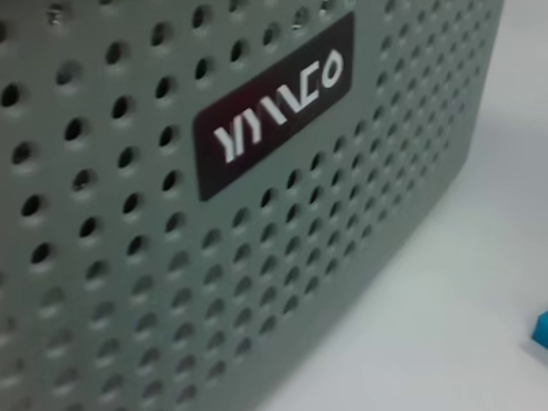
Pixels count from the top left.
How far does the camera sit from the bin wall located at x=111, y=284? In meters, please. 0.162
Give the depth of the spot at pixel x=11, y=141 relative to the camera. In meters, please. 0.130
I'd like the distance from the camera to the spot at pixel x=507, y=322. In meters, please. 0.280
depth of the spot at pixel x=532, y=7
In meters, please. 0.505
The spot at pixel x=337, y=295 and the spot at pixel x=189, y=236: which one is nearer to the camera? spot at pixel x=189, y=236
